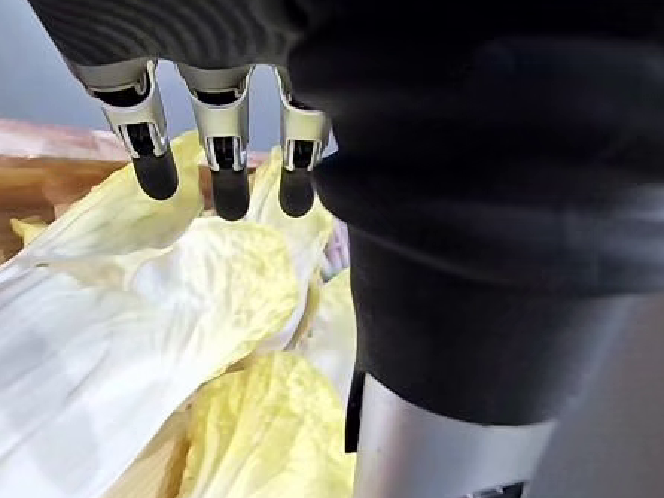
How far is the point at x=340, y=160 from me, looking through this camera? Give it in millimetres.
62mm.
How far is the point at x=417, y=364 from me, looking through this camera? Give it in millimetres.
64mm.
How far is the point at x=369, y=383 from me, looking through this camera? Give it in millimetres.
75mm.
